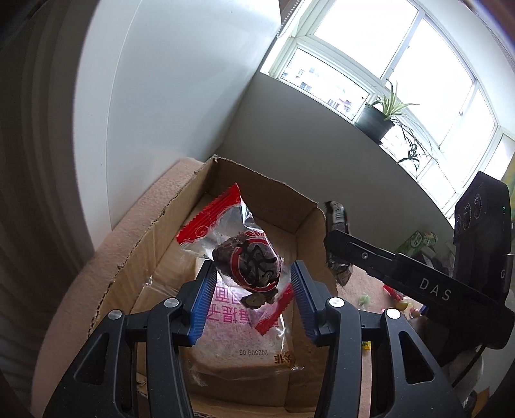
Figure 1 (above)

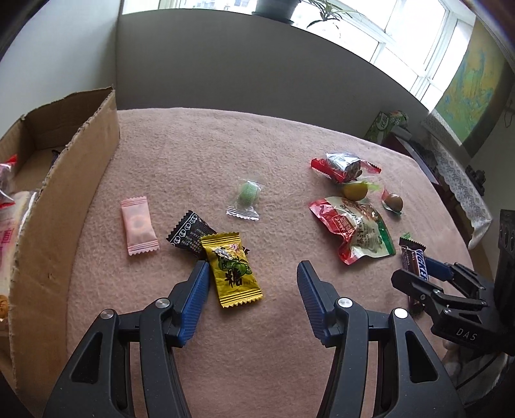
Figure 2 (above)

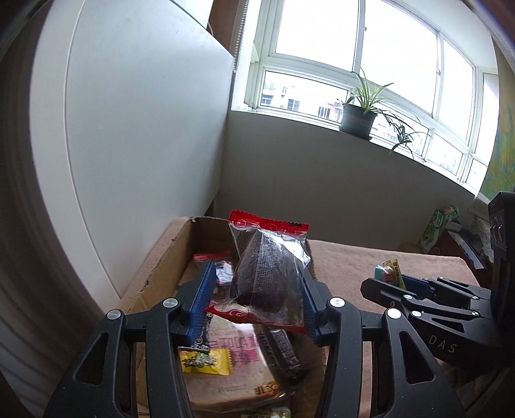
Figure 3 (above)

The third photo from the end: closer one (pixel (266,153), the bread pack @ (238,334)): The bread pack @ (238,334).
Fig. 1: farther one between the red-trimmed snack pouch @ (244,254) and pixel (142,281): Pixel (142,281).
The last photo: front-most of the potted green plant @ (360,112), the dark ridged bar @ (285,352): The dark ridged bar.
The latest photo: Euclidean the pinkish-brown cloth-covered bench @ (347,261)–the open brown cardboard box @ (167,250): 29.5 centimeters.
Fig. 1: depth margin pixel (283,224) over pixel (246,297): 18.3 centimeters.
